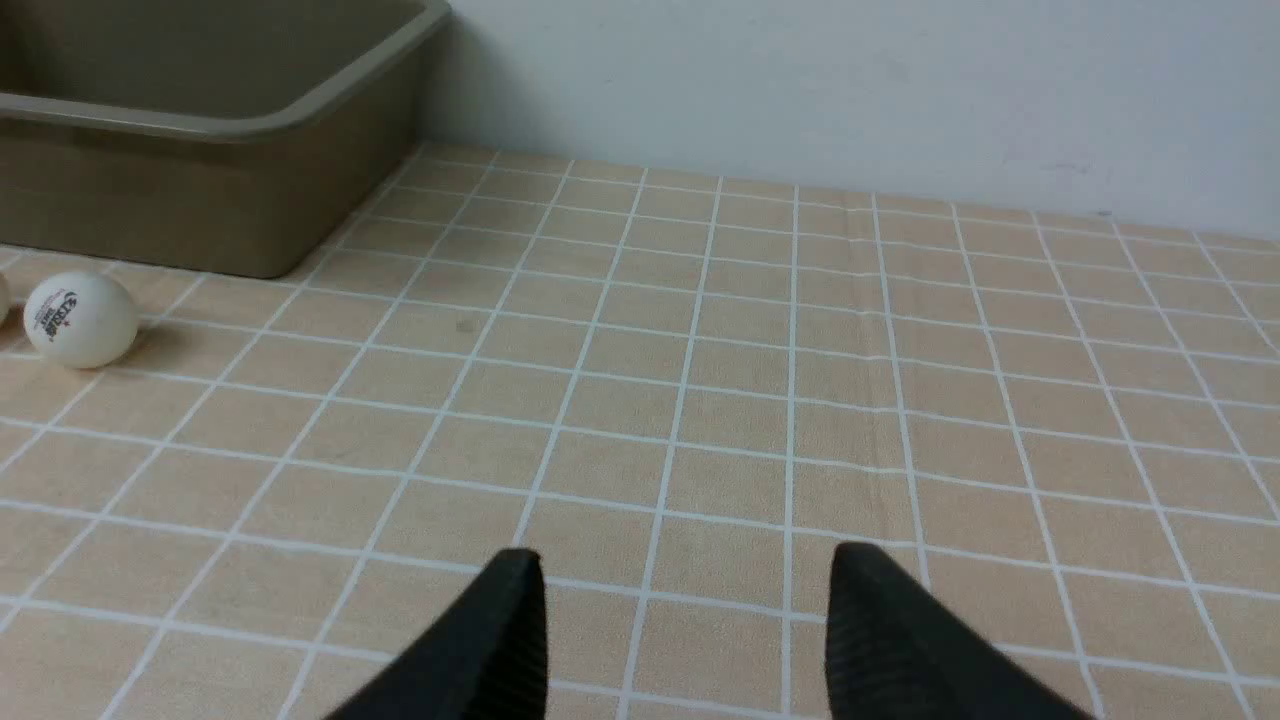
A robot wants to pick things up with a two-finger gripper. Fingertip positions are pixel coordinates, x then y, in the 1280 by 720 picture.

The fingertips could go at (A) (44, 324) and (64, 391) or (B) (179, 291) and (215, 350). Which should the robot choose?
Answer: A

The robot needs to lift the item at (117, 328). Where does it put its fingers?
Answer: [[11, 327], [175, 362]]

